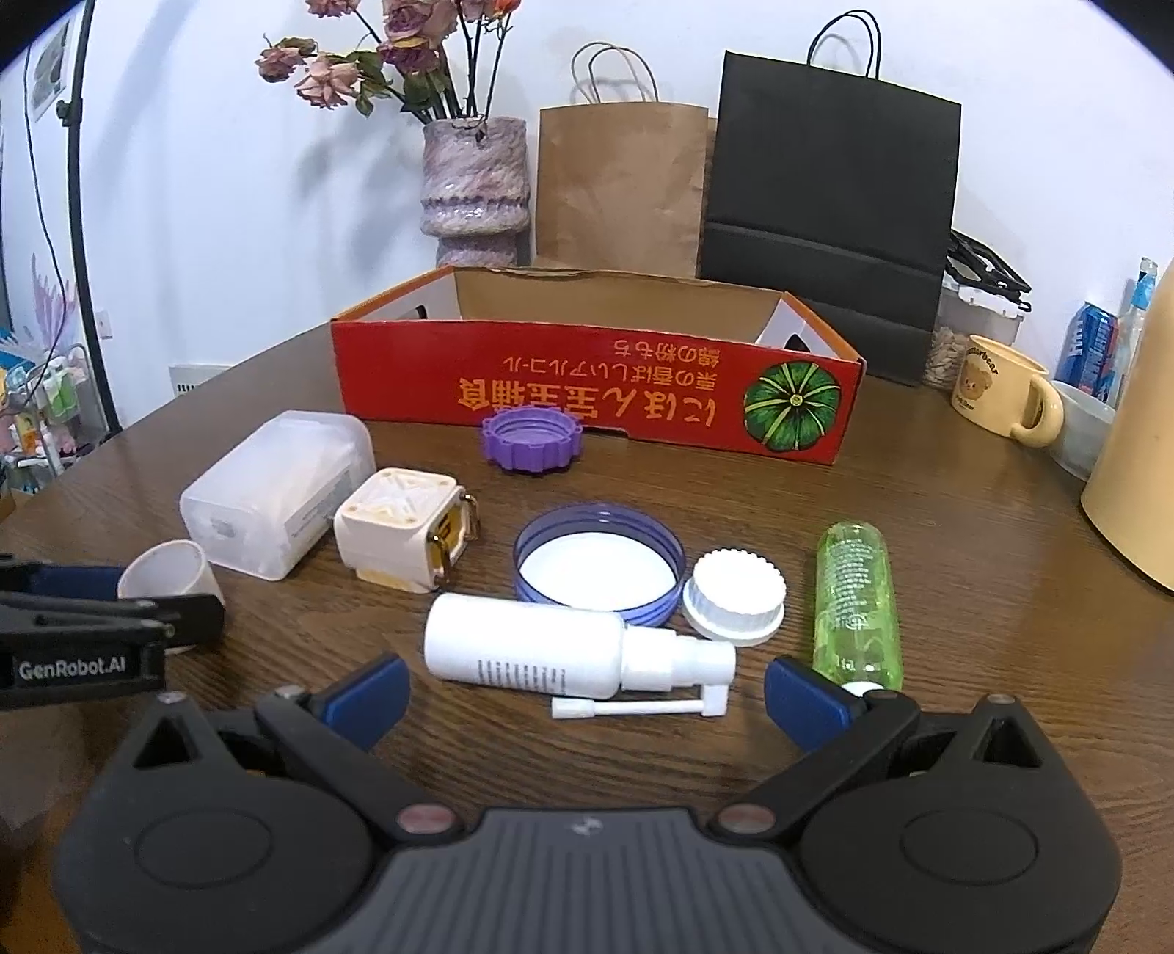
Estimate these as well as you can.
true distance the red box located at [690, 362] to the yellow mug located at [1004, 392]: 35.5 centimetres
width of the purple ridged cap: 5.3 centimetres
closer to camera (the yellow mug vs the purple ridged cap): the purple ridged cap
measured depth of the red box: 29.5 centimetres
